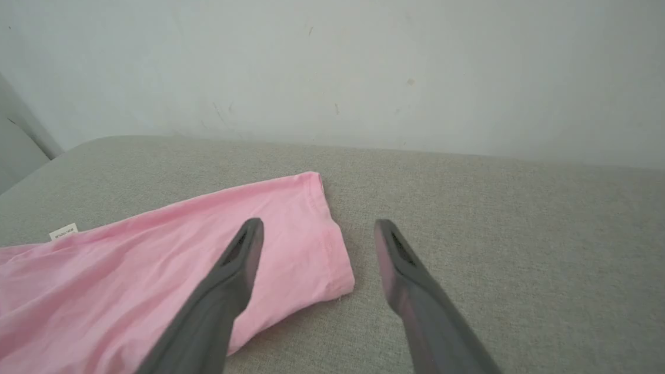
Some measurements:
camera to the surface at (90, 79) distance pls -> 0.633m
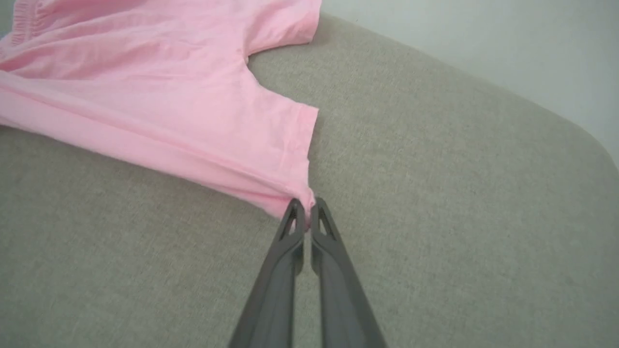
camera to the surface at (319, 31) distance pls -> 0.308m
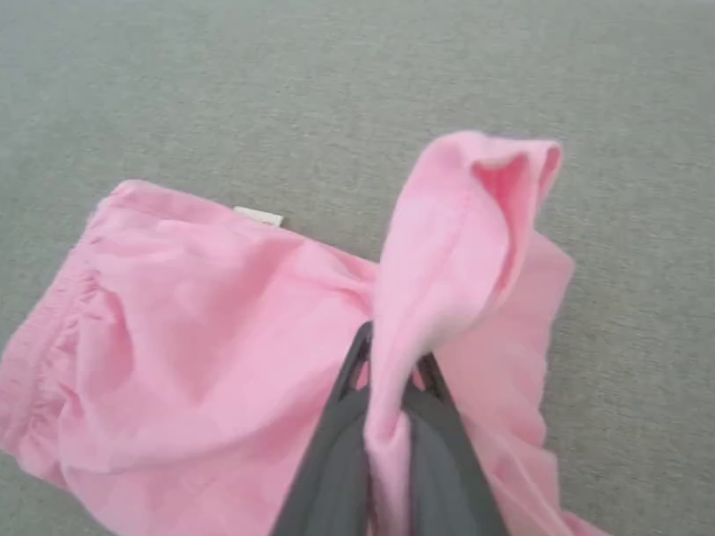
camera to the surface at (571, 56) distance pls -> 0.259m
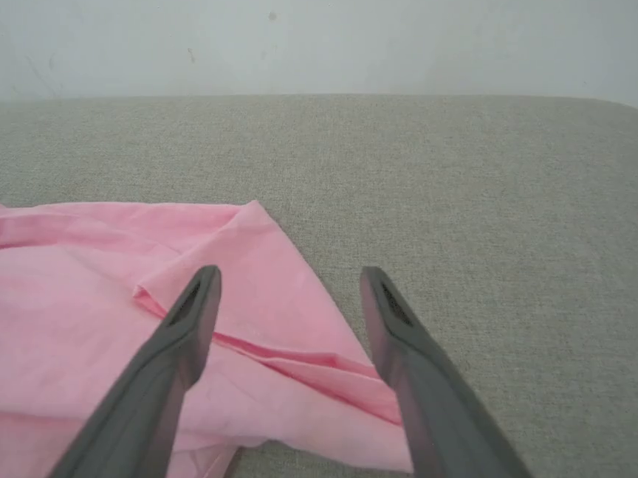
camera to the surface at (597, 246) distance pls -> 0.240m
